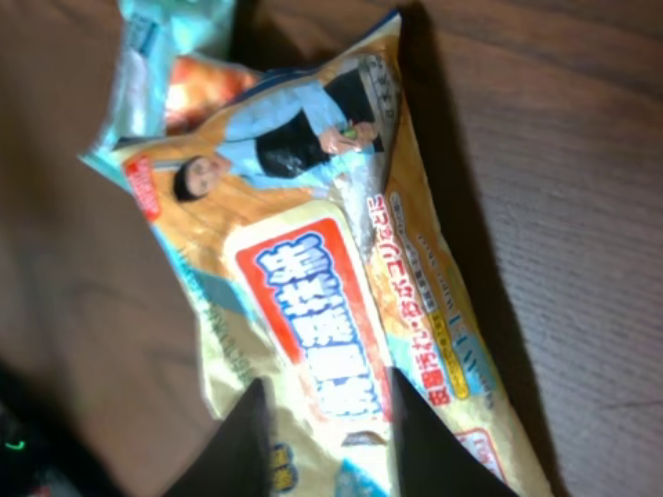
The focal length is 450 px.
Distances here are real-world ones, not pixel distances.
1. Checking: how far is point column 301, row 119 from point column 223, row 352?
My estimate is 10 cm.
2. What distance is there between point column 605, row 417 and point column 212, row 257?
16 cm or so.
3. is point column 223, row 352 further away than 34 cm from cam
(yes/no)
No.
4. What's the range from the camera to point column 301, row 119?
Point column 301, row 119 sits about 16 cm away.
5. Compared with point column 151, row 352, is point column 362, row 185 closer to the camera? (yes/no)
Yes.
